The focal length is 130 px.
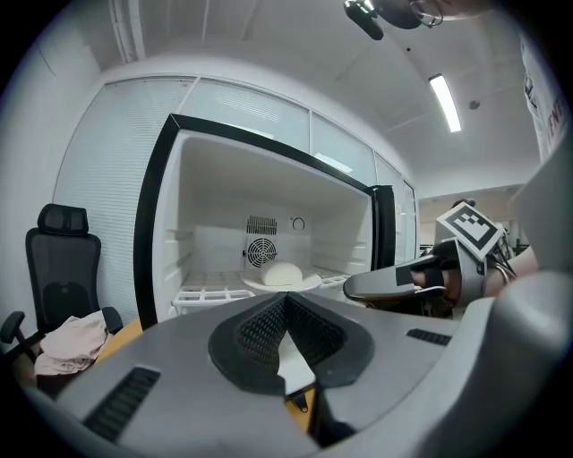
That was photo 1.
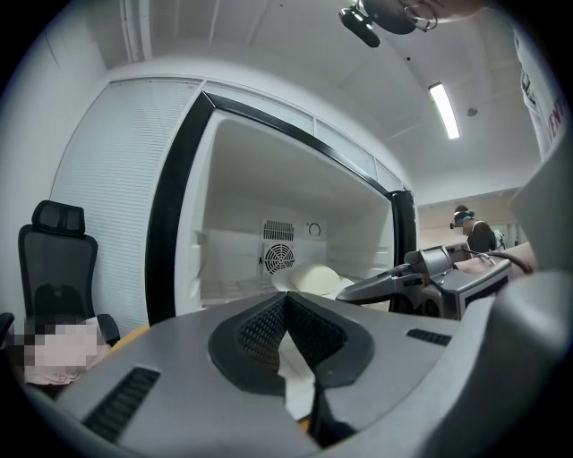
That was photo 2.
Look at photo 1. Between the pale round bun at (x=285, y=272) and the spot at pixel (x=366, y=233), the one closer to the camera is the pale round bun at (x=285, y=272).
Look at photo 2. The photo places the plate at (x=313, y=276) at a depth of 17.7 cm.
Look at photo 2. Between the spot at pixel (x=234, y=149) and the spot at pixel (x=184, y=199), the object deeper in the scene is the spot at pixel (x=234, y=149).
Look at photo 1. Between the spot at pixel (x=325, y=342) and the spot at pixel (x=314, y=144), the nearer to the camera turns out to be the spot at pixel (x=325, y=342).
